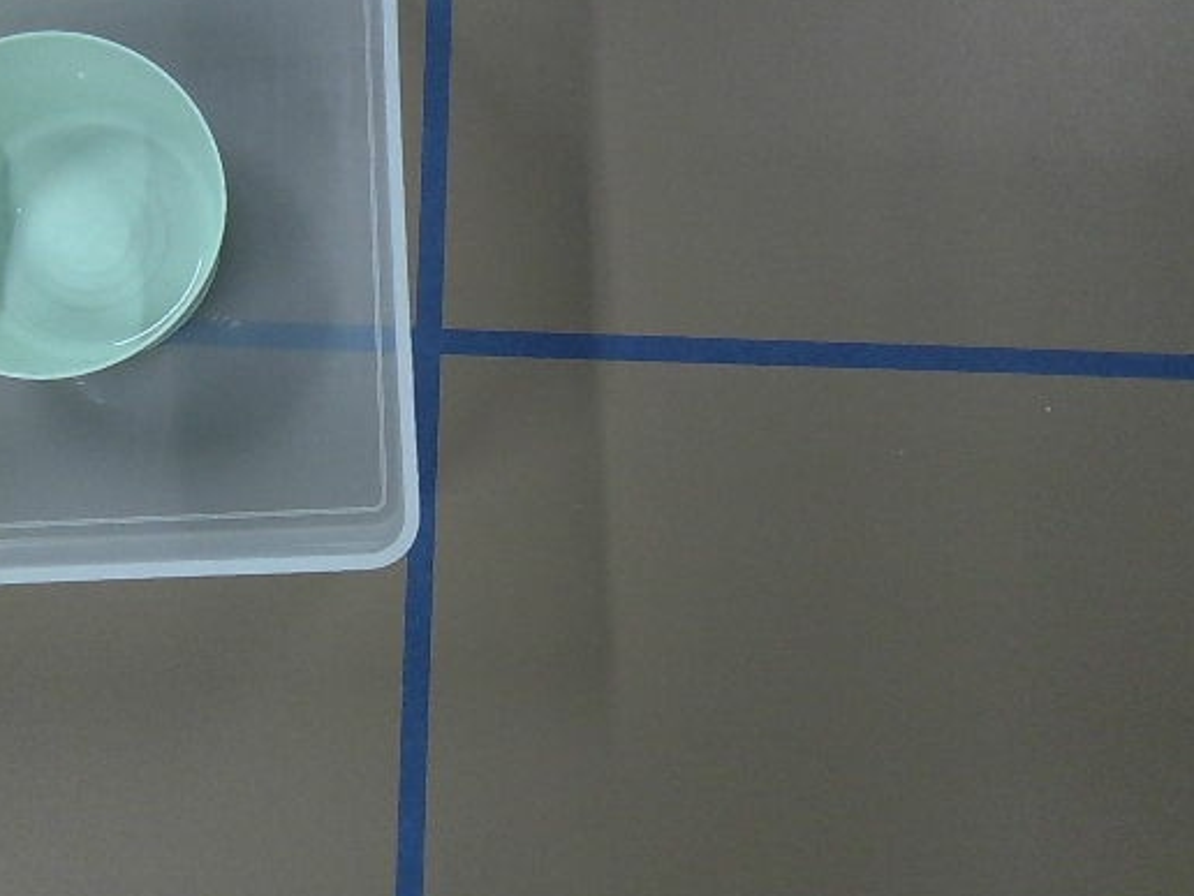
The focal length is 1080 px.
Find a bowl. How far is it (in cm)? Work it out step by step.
Position in the image: (49, 193)
Edge pixels: (47, 33), (47, 378)
Span in the image = 378 − 33 = 345 px
Physical span ≈ 11.8 cm
Distance from the camera = focal length × physical span ÷ span in the image = 1080 × 11.8 ÷ 345 = 36.9 cm
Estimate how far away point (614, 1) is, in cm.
42.2
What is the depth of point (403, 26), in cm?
41.8
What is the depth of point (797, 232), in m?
0.42
